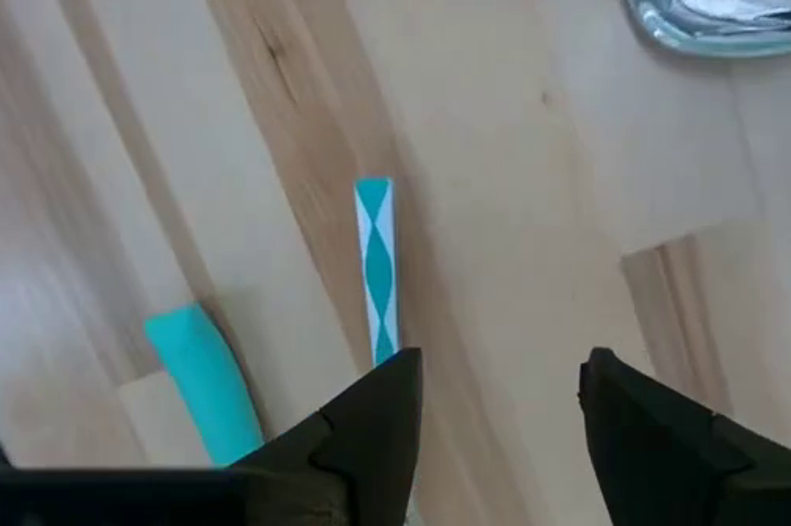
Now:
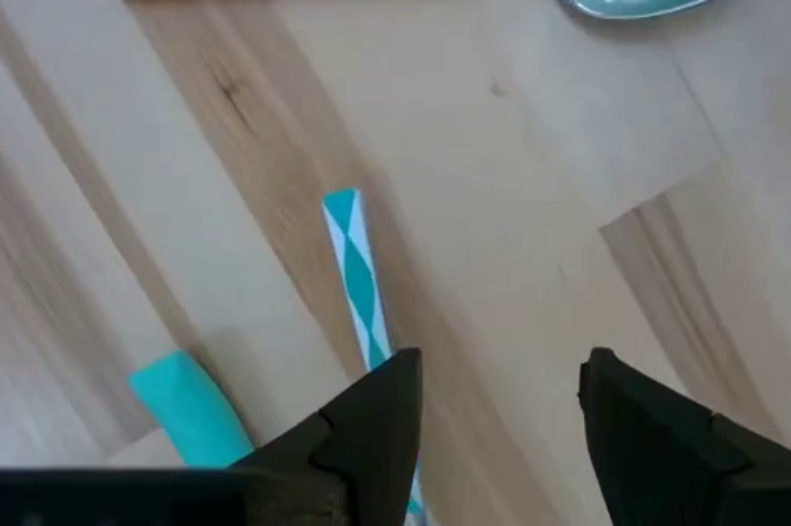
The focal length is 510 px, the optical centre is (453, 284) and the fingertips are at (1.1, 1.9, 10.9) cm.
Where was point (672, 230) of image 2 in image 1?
[691, 274]
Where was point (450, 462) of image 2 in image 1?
[435, 455]
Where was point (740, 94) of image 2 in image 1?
out of view
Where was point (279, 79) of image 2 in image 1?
[328, 51]
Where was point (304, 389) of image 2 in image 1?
[308, 355]
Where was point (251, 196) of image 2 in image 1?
[281, 162]
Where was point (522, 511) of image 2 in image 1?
[496, 508]
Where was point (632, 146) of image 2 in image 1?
[669, 183]
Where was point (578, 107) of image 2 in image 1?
[625, 132]
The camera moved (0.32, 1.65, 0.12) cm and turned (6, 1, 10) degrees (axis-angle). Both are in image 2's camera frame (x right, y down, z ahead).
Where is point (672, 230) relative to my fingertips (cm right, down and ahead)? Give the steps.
Same point in image 1: (691, 274)
Lens distortion: small
Corrected for the turn = (691, 274) rotated by (-6, -1, -10) degrees = (679, 287)
Parallax in y = 287 - 230 = 57 px
Pixels from centre = 287 - 284 = 3 px
Depth = (focal length * move down - pixels from centre * move ahead) / parallax = (510 * 1.65 - 3 * 0.12) / 57 = (841.5 - 0.36) / 57 = 841.14 / 57 = 14.8 cm
Right of the camera = (x - centre x) * depth / focal length = (672 - 453) * 14.8 / 510 = 6.4 cm
Down from the camera = (y - centre y) * depth / focal length = (230 - 284) * 14.8 / 510 = -1.6 cm
From the fingertips = (right, down, depth) - fingertips = (6.4, -1.6, 14.8) - (1.1, 1.9, 10.9) = (5.3, -3.5, 3.9) cm
If I closed now, would that point be between the fingertips? no
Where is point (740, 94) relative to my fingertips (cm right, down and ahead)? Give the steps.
Same point in image 1: out of view, so can't triangulate
Depth: about 14.5 cm
Right of the camera = (x - centre x) * depth / focal length = (740 - 453) * 14.5 / 510 = 8.2 cm
Down from the camera = (y - centre y) * depth / focal length = (94 - 284) * 14.5 / 510 = -5.4 cm
From the fingertips = (right, down, depth) - fingertips = (8.2, -5.4, 14.5) - (1.1, 1.9, 10.9) = (7.1, -7.3, 3.6) cm
If I closed now, would that point be between the fingertips? no
